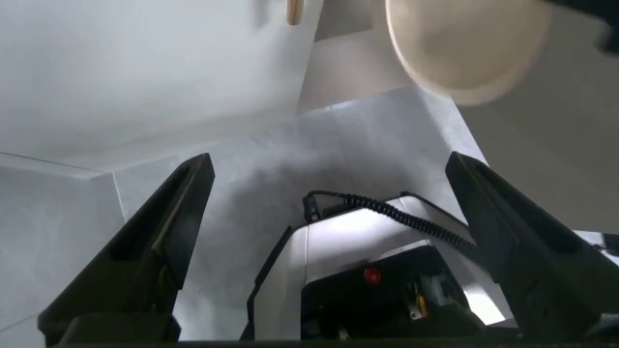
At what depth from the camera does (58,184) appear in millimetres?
516

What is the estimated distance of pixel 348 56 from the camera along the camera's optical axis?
0.687 meters

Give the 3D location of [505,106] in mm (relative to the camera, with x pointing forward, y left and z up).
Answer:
(577, -363, 131)

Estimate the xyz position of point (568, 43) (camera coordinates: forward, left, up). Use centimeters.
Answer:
(43.5, -36.1, 18.6)

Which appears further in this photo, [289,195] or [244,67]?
[289,195]

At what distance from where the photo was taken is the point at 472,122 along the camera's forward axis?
67.8cm

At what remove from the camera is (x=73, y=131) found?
31.3 centimetres

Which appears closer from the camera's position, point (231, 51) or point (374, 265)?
point (231, 51)

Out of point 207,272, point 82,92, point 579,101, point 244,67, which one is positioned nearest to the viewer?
point 82,92

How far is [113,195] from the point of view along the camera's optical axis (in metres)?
0.694

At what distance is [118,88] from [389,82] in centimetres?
57.4

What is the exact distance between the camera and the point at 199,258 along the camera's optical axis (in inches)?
29.04

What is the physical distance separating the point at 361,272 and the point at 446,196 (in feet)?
1.316

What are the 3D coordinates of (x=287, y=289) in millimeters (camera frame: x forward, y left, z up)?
(537, 36, -191)

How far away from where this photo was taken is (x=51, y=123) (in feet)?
0.918

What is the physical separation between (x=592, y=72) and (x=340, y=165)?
48.5 centimetres

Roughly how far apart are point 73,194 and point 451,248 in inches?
26.54

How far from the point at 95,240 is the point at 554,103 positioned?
82.5cm

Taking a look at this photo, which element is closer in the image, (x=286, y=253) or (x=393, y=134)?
(x=286, y=253)

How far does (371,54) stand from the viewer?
2.282ft

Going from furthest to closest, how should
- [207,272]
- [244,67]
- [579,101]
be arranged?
1. [207,272]
2. [579,101]
3. [244,67]

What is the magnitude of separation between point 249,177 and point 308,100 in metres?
0.231

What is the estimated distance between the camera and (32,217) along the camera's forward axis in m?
0.449
